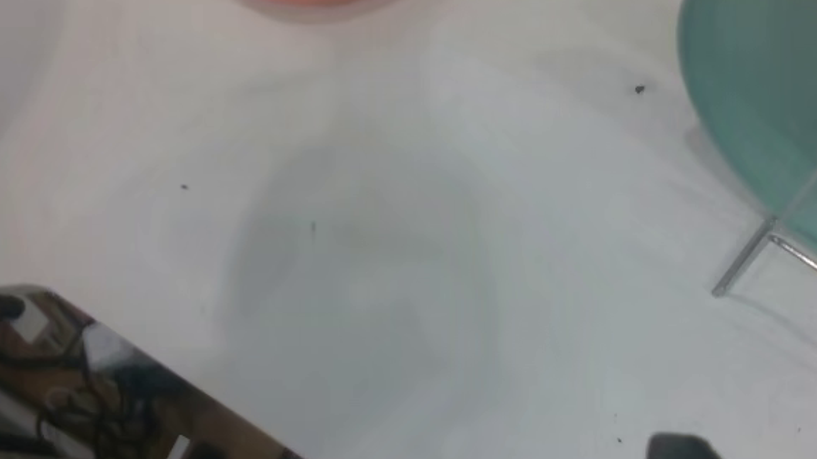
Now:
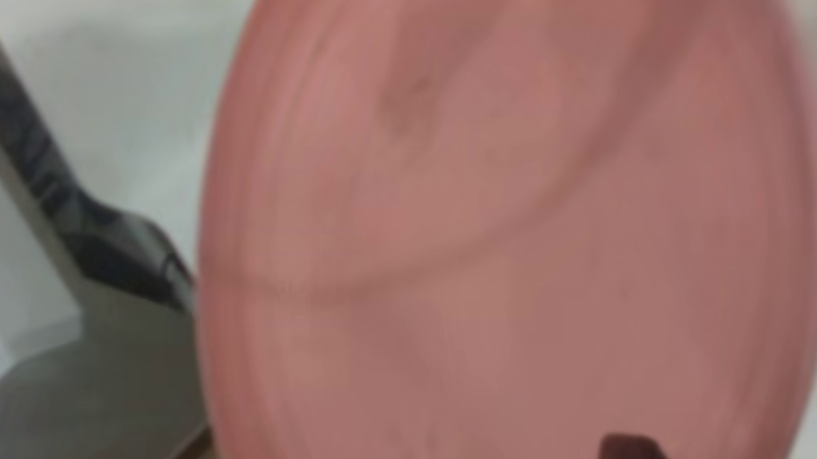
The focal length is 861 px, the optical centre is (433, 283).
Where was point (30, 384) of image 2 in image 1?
out of view
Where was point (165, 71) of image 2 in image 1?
[7, 166]
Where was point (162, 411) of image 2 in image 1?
out of view
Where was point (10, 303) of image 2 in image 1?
out of view
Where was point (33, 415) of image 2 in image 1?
out of view
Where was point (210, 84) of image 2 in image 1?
[50, 162]
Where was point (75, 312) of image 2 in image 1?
out of view
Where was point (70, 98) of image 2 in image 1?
out of view
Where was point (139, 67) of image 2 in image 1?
out of view
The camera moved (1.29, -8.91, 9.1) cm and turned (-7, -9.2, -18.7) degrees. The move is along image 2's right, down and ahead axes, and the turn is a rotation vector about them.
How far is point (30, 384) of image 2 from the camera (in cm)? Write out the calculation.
Match in image 1: out of view, so can't triangulate
Depth by eye ≈ 94.2 cm
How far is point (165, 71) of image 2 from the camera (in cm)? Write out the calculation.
Match in image 1: (7, 166)
Lens distortion: small
Corrected for the turn = (7, 166) rotated by (7, 9.2, 18.7) degrees = (229, -38)
Parallax in y = -38 - 71 = -109 px
Pixels from centre = -38 - 283 = -321 px
Depth = (focal length * move down - pixels from centre * move ahead) / parallax = (861 * (-8.91) - (-321) * 9.1) / (-109) = (-7671.51 - (-2921.1)) / (-109) = -4750.41 / (-109) = 43.6 cm
